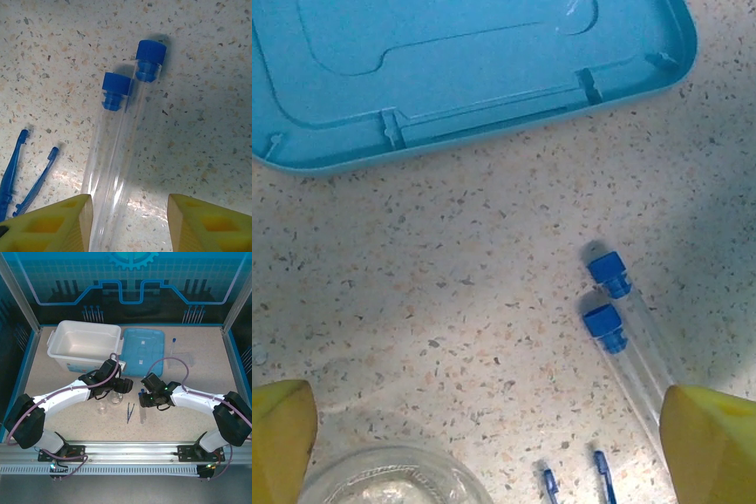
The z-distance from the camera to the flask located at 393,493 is 7.3 inches.
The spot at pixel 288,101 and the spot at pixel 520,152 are 4.4 inches apart.
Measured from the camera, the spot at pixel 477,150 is 8.8 inches away.
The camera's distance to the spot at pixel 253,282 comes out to 7.4 inches.
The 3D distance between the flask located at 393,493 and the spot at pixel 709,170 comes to 8.9 inches.
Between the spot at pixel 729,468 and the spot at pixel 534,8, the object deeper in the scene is the spot at pixel 534,8.
